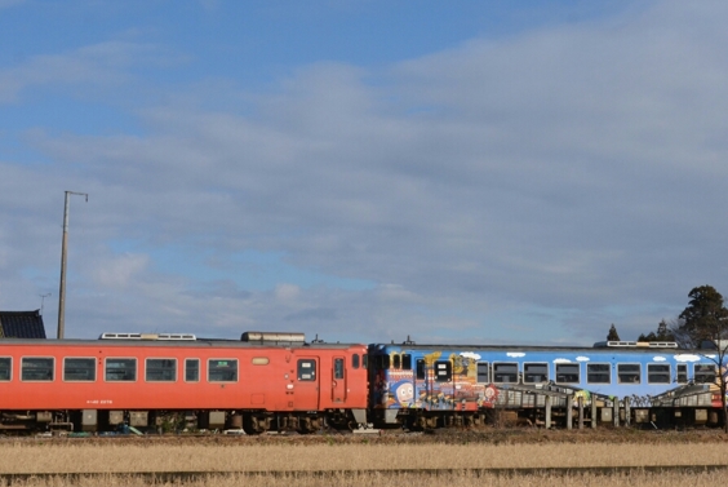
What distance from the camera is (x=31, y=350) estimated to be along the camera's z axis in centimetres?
3625

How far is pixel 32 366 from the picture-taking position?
1427 inches

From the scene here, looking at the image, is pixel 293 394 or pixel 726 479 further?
pixel 293 394

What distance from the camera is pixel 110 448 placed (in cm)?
2956

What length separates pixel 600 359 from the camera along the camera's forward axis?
138 ft

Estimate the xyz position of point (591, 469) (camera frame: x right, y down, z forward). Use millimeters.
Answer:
(4378, 4354, 21748)

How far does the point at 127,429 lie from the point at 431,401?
1034 cm

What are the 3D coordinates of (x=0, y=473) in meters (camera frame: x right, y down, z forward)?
(-6.73, 4.28, 22.17)

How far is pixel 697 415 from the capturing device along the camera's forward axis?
143ft

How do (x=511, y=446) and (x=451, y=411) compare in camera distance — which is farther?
(x=451, y=411)

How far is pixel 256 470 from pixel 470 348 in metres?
19.2

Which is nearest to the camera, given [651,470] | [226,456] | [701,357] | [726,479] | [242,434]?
[726,479]

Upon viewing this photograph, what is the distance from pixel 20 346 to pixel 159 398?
4.47 metres

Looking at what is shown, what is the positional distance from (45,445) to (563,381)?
61.6 ft

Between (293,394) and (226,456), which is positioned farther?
(293,394)

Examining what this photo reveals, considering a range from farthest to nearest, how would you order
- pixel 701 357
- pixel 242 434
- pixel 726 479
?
pixel 701 357
pixel 242 434
pixel 726 479

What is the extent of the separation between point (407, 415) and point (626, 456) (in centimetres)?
1479

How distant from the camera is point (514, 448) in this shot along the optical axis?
29733 millimetres

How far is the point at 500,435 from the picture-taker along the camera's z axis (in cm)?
3488

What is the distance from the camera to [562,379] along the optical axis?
41.4m

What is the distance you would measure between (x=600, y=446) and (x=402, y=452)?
5.67 metres

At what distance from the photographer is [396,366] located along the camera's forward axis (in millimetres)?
40534

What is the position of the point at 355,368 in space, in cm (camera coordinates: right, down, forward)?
(-26, 427, 3920)
